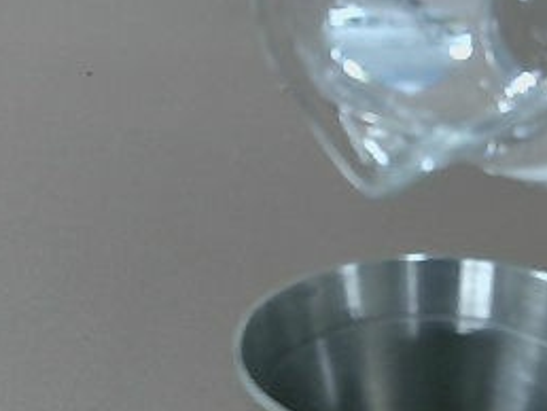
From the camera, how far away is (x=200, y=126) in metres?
0.43

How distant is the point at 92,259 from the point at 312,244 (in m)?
0.08

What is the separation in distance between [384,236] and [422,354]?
0.24 metres

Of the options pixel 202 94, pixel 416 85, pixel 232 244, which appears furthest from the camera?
pixel 202 94

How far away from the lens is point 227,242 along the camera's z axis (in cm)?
37.7

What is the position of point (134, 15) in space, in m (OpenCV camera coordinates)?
(-0.070, -0.096, 0.498)

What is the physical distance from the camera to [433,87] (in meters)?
0.11

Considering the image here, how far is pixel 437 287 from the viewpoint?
0.431 feet

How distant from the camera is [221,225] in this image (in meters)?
0.38

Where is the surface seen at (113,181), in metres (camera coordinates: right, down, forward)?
(-0.065, -0.010, 0.411)

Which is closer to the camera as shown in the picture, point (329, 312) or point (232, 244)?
point (329, 312)

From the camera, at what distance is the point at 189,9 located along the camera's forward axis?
1.627 feet

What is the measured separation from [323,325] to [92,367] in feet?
0.75

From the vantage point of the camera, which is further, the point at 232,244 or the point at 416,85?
the point at 232,244

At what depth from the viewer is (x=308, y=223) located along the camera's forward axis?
0.38 metres

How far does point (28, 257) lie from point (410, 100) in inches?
11.67

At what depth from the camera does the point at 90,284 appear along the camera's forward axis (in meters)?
0.37

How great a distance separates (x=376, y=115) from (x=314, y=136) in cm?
30.7

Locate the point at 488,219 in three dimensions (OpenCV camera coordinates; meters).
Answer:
(0.082, 0.005, 0.369)

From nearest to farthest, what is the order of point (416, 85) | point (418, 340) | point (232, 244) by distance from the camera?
point (416, 85)
point (418, 340)
point (232, 244)

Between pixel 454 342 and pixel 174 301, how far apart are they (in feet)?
0.78

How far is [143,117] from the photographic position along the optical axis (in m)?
0.44
